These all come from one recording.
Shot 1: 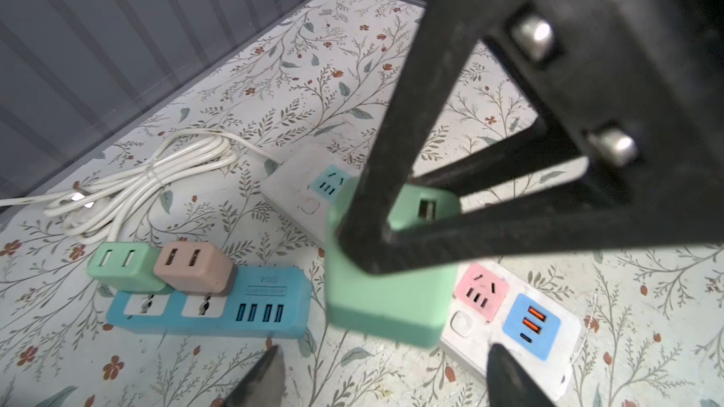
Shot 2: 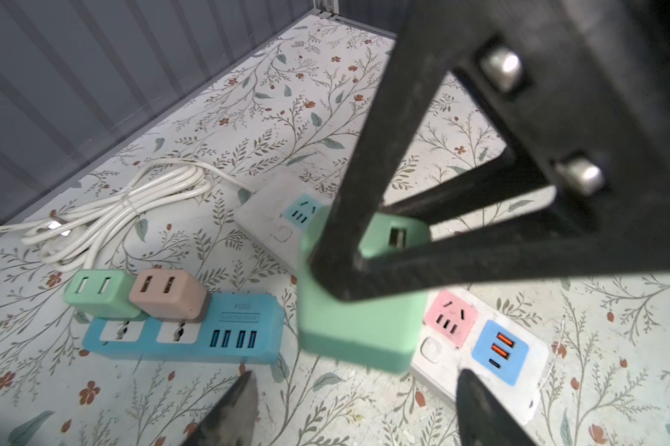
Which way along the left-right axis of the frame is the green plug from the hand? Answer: left
